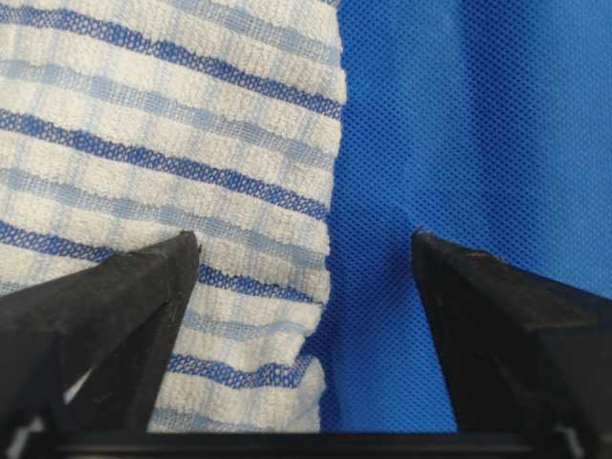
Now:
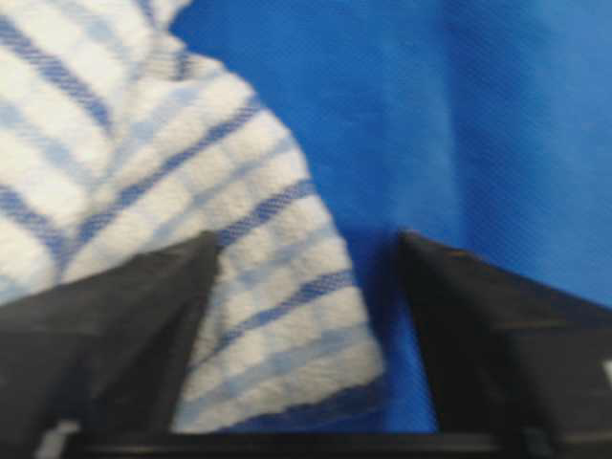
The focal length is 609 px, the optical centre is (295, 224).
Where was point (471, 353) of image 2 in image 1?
on the gripper
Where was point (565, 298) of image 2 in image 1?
on the gripper
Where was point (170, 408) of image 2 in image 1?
on the gripper
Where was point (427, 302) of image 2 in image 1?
on the gripper
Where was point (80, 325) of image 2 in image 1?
on the gripper
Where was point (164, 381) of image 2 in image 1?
on the gripper
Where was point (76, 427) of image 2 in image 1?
on the gripper
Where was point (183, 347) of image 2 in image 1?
on the gripper
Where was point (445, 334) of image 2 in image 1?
on the gripper
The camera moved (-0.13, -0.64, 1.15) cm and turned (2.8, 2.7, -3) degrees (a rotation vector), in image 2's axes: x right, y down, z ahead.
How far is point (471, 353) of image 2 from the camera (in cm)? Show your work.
In image 1: it moves with the camera, so can't triangulate
Estimated depth: about 10.9 cm
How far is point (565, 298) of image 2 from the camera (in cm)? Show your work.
In image 1: it moves with the camera, so can't triangulate
Estimated depth: about 10.5 cm
